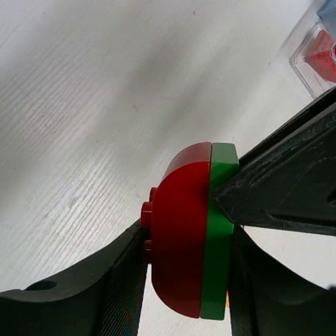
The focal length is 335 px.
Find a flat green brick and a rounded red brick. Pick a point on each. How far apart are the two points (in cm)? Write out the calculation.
Flat green brick: pixel (217, 234), depth: about 11.5 cm
Rounded red brick: pixel (179, 234), depth: about 11.6 cm
Offset across the image: about 1.3 cm
Depth offset = 11.6 - 11.5 = 0.1 cm
Total distance = sqrt(offset across the image^2 + depth offset^2) = sqrt(1.3^2 + 0.1^2) = 1.3 cm
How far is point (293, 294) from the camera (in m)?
0.069
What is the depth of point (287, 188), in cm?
10.1
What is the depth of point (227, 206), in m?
0.104
